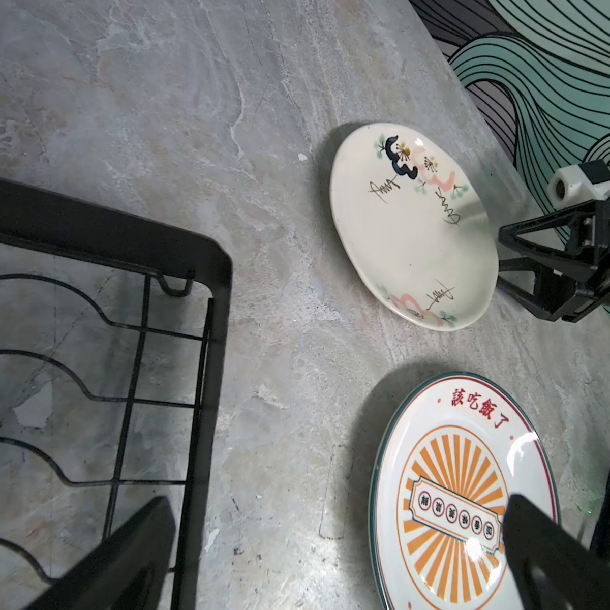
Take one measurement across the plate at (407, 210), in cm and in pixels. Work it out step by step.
Physical span ≈ 19.9 cm
Edges: (359, 128), (467, 325)
Span in the image = √((467 - 359)² + (325 - 128)²) = 225 px
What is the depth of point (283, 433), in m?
0.229
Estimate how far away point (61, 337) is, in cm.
18.0
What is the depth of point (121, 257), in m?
0.182
